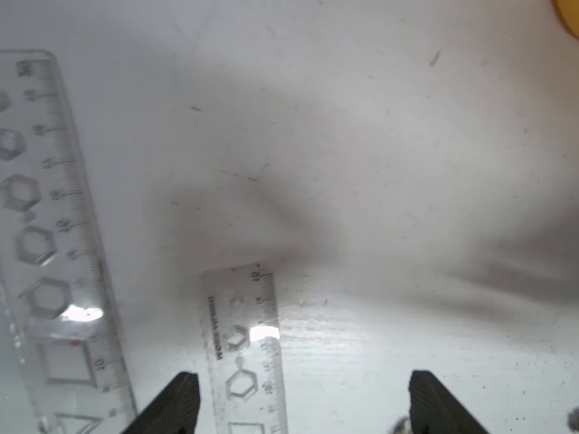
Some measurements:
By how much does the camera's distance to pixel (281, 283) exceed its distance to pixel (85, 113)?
Estimated 0.026 m.
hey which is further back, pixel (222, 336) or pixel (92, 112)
The farther one is pixel (222, 336).
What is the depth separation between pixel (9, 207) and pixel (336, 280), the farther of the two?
Depth difference is 0.034 m.
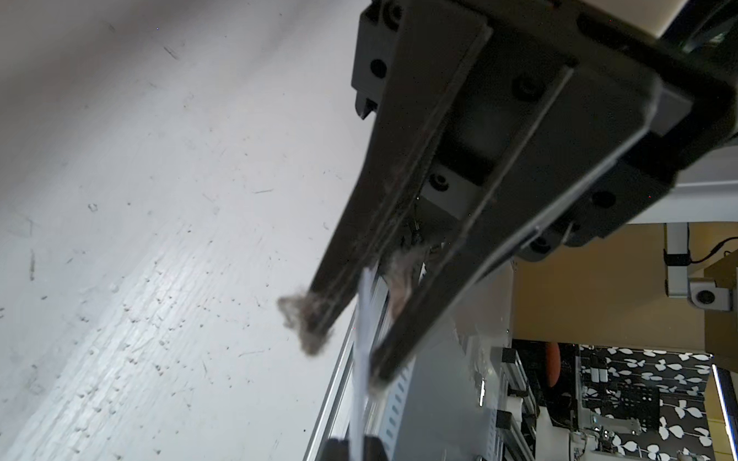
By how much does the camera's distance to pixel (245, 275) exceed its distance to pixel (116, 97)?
Estimated 0.056 m.
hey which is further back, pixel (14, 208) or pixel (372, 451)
The farther one is pixel (14, 208).
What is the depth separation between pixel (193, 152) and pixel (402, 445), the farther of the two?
Depth difference is 0.171 m.
